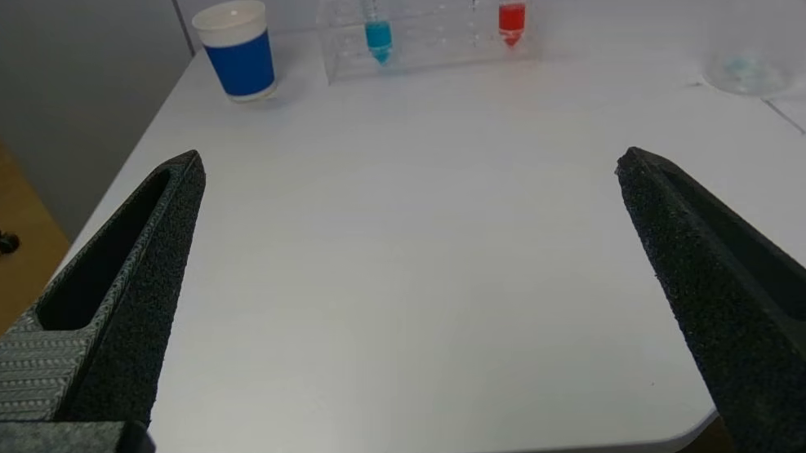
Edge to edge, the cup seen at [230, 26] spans 6.6 cm.
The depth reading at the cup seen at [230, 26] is 54.4 cm.
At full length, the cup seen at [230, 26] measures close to 11.5 cm.
